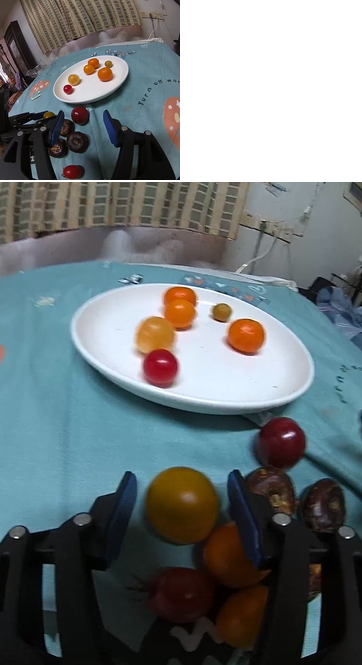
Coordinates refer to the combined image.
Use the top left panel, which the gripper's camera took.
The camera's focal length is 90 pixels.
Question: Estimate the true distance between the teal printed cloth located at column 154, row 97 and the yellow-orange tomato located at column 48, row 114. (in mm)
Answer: about 250 millimetres

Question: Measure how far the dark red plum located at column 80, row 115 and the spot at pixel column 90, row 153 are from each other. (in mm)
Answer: about 80 millimetres

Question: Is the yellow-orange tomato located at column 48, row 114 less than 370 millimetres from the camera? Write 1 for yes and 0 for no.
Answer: 1

